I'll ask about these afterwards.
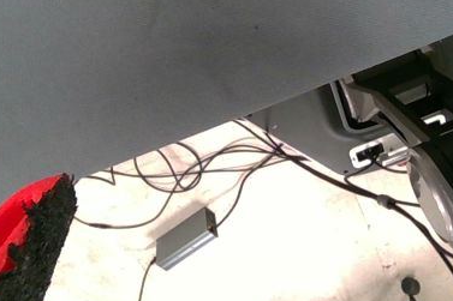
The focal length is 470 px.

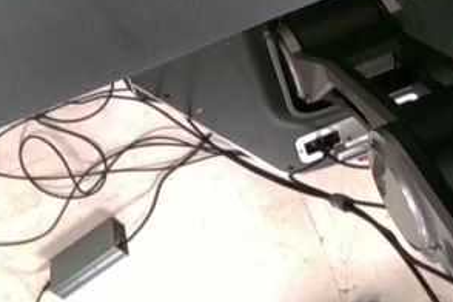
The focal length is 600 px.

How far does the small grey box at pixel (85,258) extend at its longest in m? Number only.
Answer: 0.23
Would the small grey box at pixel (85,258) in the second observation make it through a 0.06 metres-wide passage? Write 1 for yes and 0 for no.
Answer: 0
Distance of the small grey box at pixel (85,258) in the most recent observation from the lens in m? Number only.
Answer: 1.45
